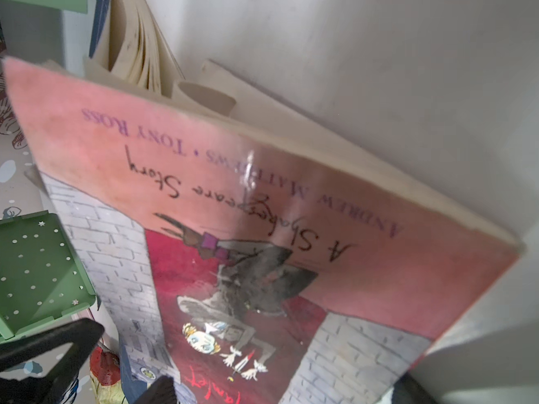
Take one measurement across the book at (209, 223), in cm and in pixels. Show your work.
Physical size ~ 13.4 cm
Opposite edges: (5, 74), (408, 368)
Size in pixels = sqrt((408 - 5)**2 + (368 - 74)**2) = 499 px
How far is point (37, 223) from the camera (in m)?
0.52
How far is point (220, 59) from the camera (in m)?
0.10
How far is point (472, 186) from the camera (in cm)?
6.2
